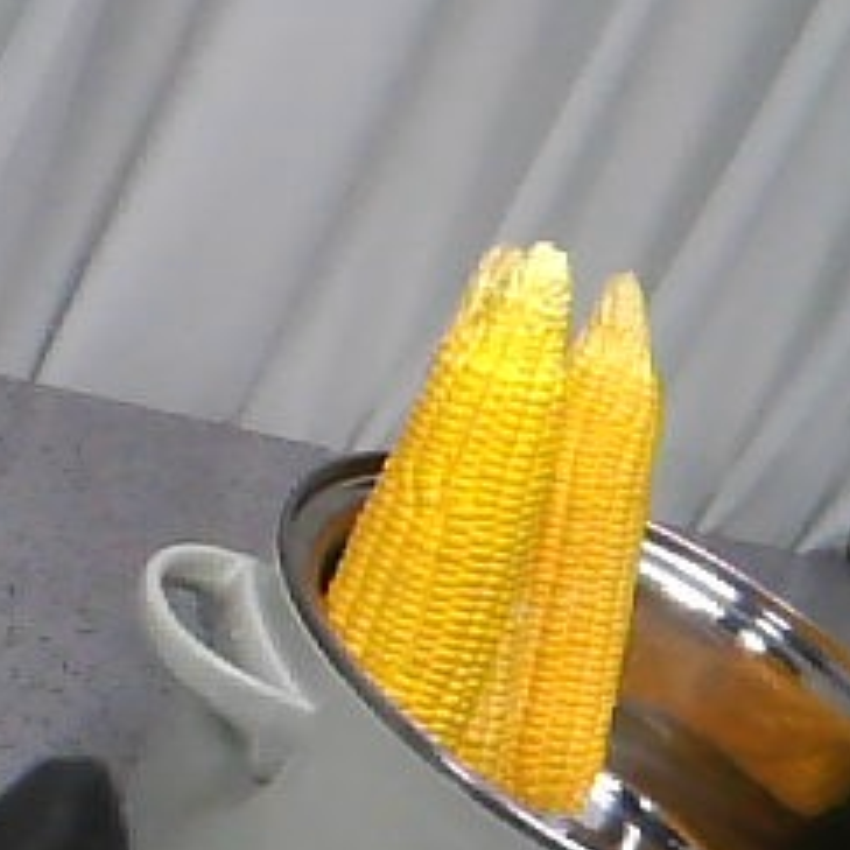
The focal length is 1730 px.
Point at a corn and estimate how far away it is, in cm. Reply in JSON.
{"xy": [435, 561], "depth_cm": 46.8}
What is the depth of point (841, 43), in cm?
92.8
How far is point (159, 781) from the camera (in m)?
0.484
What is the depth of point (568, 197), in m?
0.917
